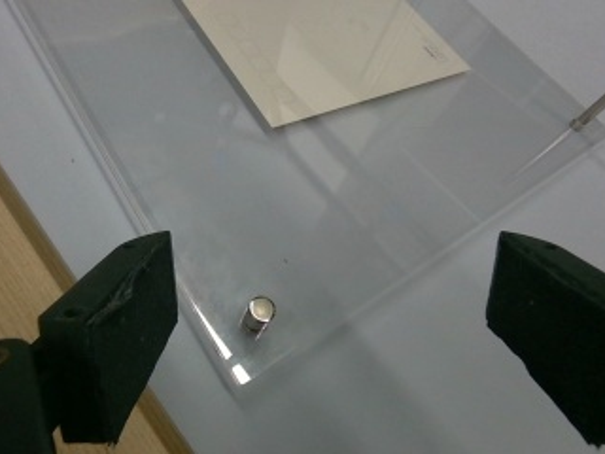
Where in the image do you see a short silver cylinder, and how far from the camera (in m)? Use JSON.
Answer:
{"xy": [259, 313], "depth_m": 0.125}

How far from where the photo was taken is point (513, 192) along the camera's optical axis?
0.19m

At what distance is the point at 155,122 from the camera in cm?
15.8

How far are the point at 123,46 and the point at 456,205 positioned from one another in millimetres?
158

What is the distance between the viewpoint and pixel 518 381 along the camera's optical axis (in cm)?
14.6

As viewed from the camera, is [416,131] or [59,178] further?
[416,131]

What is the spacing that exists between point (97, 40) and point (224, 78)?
2.13 inches

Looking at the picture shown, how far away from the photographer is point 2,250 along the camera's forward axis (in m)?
0.14

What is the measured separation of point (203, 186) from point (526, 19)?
0.27 metres

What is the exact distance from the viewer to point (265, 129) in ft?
0.56

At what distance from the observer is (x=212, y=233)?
0.14 meters

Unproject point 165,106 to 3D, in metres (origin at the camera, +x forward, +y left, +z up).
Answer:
(0.162, 0.055, 0.048)

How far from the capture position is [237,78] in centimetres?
18.0

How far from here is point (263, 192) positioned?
155 millimetres

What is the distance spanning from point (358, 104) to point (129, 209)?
0.371 ft

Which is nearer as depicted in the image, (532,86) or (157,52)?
(157,52)

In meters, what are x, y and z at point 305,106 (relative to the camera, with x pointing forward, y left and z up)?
(0.182, -0.001, 0.053)

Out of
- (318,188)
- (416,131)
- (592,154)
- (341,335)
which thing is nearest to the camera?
(341,335)
